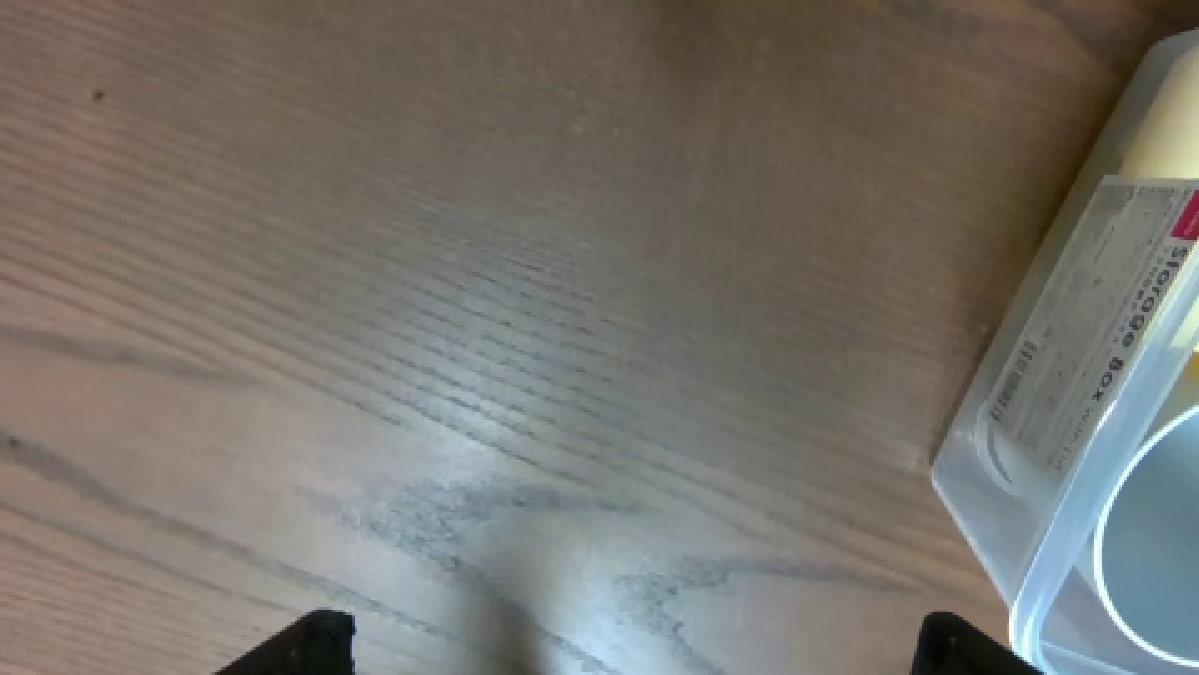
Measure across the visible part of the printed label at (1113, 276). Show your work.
True size ≈ 7.7 cm
Endpoints: (1022, 445), (1165, 181)
Size in the image = sqrt((1165 - 1022)^2 + (445 - 181)^2) = 300 px
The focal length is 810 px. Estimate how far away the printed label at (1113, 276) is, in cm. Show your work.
Distance from the camera = focal length * true size / size in the image = 810 * 7.7 / 300 = 20.8 cm
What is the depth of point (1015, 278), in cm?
26.9
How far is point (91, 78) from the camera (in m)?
0.253
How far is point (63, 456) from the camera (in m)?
0.289
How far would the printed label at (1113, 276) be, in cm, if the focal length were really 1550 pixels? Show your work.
Distance from the camera = focal length * true size / size in the image = 1550 * 7.7 / 300 = 39.8 cm
